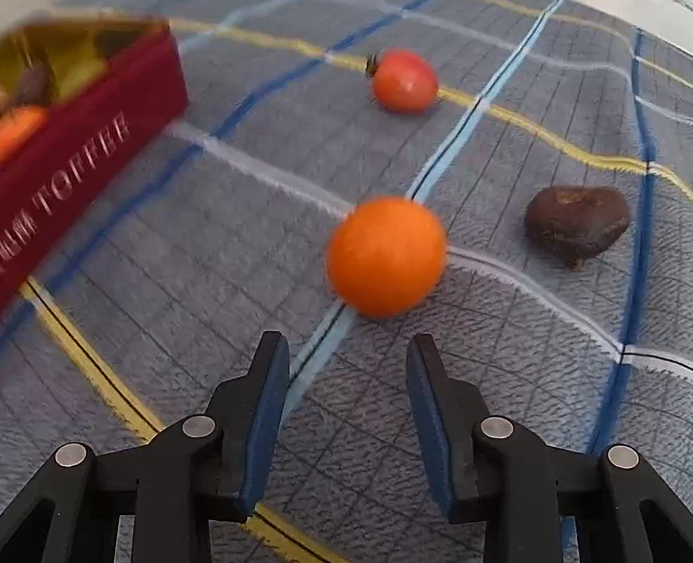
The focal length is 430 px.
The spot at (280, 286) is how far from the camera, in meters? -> Around 0.151 meters
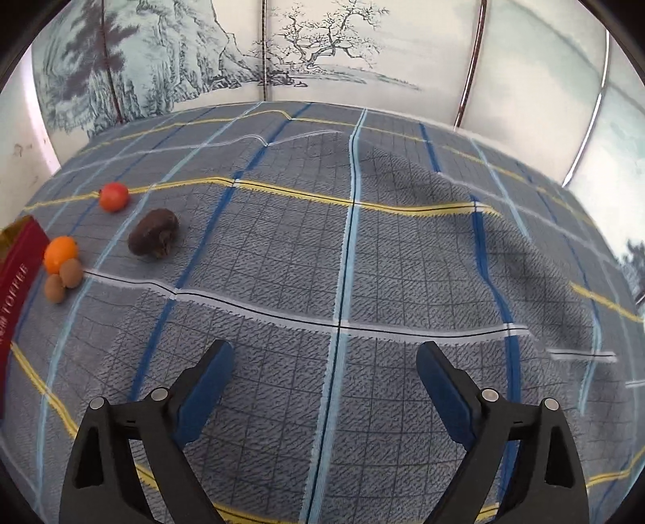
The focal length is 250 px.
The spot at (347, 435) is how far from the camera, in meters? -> Around 0.096 meters
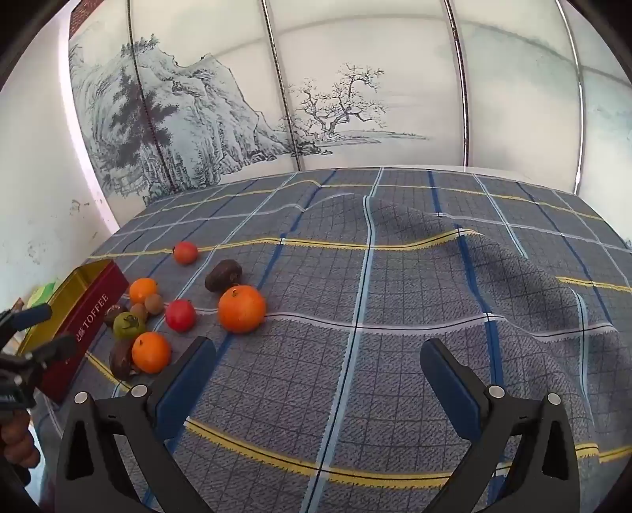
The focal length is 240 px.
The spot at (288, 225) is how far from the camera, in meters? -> Around 0.327 meters
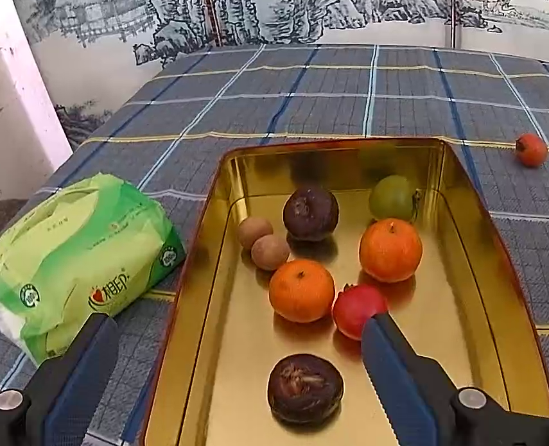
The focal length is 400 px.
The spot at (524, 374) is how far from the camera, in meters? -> Around 0.153 meters
